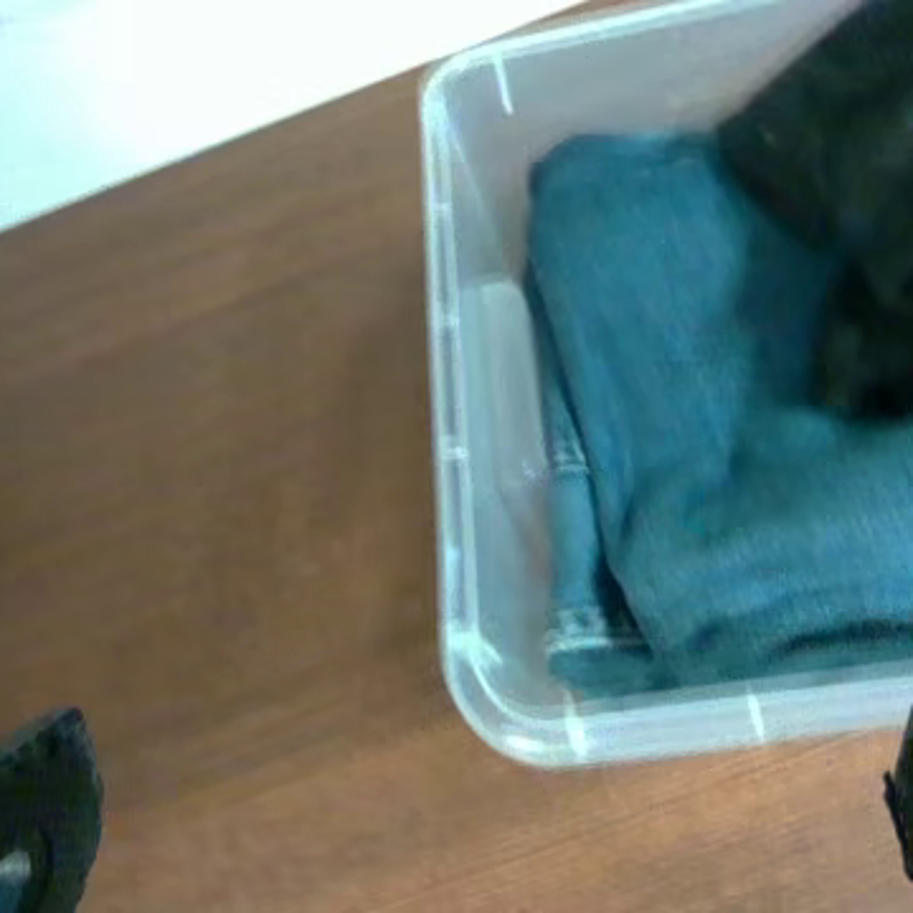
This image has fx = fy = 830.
1. Is the jeans at pixel [792, 541] left or right of the gripper, and by how much?
0.083 m right
2. Compute the depth of the jeans at pixel [792, 541] in camera coordinates.
0.237 m
